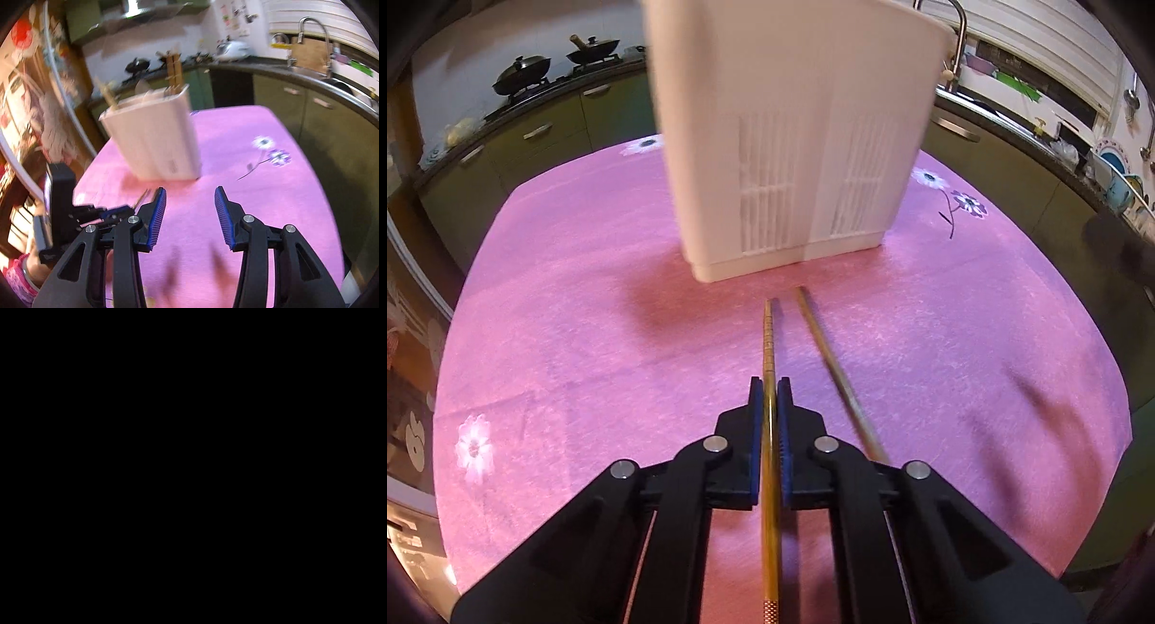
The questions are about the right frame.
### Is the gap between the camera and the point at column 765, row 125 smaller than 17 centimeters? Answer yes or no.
yes

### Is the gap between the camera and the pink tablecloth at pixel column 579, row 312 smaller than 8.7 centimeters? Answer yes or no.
no

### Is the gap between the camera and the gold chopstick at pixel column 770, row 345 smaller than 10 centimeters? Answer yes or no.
no

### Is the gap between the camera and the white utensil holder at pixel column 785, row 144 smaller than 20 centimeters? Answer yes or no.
yes

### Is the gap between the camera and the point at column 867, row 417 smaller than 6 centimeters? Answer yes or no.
no

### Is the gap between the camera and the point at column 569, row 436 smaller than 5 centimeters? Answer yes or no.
no

